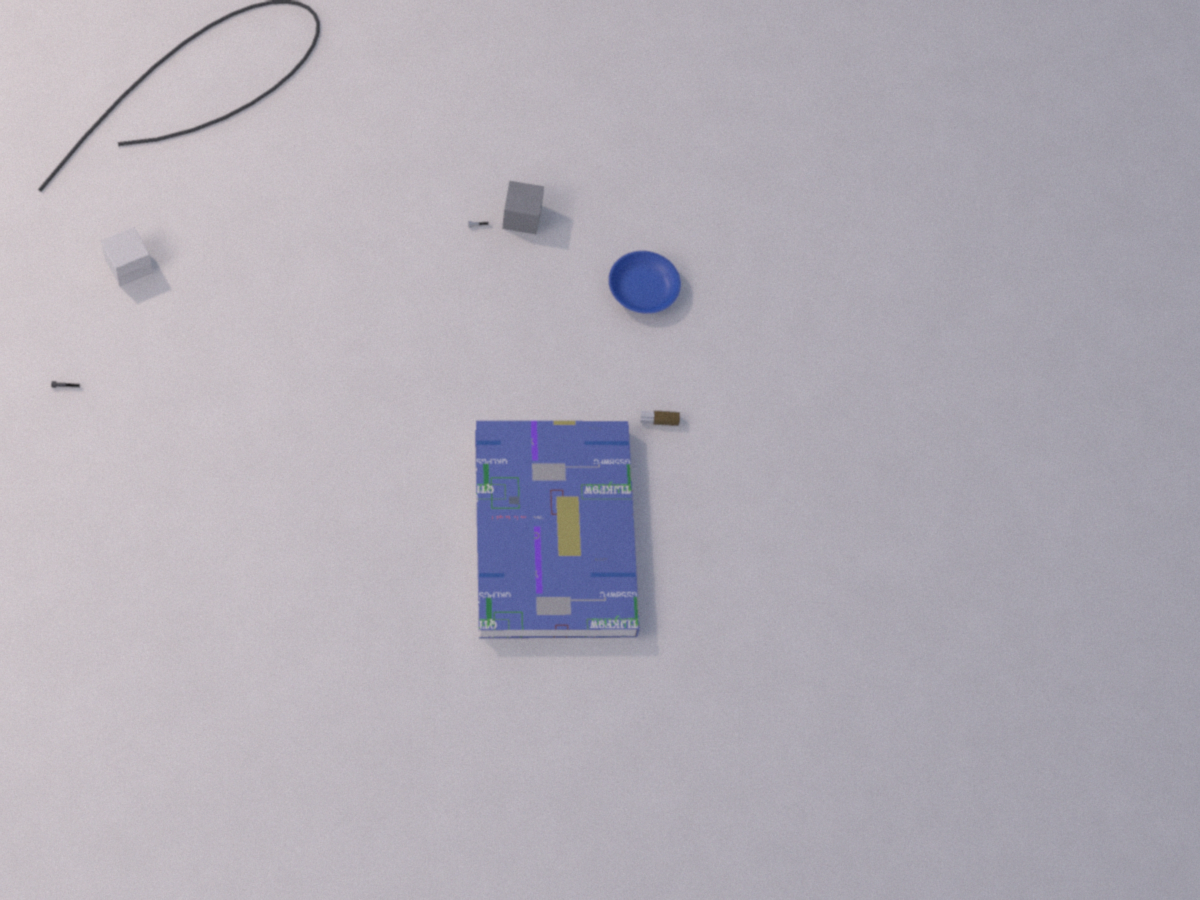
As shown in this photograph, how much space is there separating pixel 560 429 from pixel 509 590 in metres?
0.202

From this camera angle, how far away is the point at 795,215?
2.626m

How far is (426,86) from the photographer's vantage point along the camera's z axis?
8.724 feet

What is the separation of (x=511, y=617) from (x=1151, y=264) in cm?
90.3

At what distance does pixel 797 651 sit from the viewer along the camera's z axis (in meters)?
2.379

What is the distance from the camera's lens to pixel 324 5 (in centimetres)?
269.8

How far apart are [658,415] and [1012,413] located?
1.348 ft

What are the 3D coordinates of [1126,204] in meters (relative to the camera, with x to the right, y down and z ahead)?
(0.637, -0.297, 2.677)

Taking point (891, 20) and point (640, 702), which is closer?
point (640, 702)

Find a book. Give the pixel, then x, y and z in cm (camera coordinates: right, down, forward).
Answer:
(555, 530), at (-4.8, 8.7, 238.9)

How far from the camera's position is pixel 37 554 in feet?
7.703

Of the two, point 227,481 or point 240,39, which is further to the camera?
point 240,39

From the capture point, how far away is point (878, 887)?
2.271m

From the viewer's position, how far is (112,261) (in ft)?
8.093

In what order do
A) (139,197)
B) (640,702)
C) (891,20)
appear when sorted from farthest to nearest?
(891,20)
(139,197)
(640,702)

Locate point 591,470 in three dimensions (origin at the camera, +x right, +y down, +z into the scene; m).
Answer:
(-0.009, 0.022, 2.425)

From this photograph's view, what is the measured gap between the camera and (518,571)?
236.3cm

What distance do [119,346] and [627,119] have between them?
66.6 cm

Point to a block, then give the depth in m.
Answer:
(523, 207), 2.547 m
